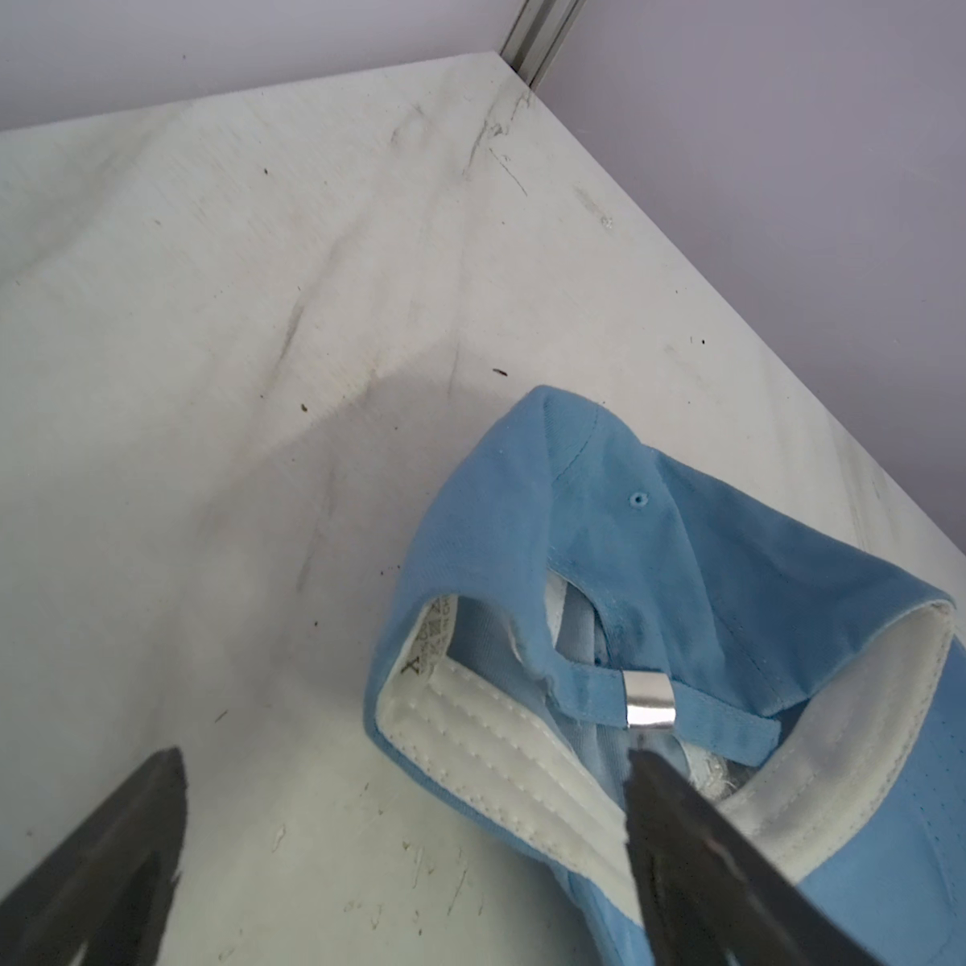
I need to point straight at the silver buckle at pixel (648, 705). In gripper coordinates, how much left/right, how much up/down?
You'd move 0.085 m right and 0.069 m down.
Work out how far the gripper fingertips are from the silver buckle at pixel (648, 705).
Looks like 0.134 m.
